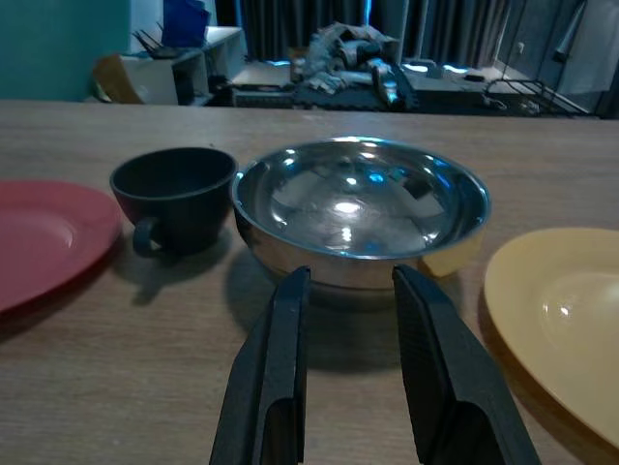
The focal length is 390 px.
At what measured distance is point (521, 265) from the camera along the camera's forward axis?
0.895 ft

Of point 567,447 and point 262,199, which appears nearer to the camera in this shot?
point 567,447

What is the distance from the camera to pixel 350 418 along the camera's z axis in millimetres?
198

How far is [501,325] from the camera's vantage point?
231 mm

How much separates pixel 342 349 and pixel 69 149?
0.447 metres

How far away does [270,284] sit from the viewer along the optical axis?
286mm

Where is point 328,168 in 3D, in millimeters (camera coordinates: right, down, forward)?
(17, -49, 318)

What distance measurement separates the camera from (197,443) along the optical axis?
19.1 centimetres

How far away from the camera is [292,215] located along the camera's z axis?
29.8 cm

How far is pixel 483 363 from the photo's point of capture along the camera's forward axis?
2.79 inches

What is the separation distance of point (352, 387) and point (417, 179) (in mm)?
168

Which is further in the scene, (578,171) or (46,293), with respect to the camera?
(578,171)

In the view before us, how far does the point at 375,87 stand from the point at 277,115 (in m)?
1.212

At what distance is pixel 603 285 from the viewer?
10.70 inches

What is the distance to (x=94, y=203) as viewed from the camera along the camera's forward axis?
0.360 meters

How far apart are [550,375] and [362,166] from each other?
19.1 centimetres

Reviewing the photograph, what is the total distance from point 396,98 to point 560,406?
1.480 m

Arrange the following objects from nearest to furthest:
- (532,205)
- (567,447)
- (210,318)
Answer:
(567,447)
(210,318)
(532,205)

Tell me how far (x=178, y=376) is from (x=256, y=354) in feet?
0.564

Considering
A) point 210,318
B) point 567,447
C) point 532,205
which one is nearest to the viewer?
point 567,447

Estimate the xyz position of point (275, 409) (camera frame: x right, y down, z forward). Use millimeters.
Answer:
(-5, 30, 65)

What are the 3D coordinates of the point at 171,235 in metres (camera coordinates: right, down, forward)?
(-0.100, 0.005, 0.289)

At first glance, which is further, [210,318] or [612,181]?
[612,181]
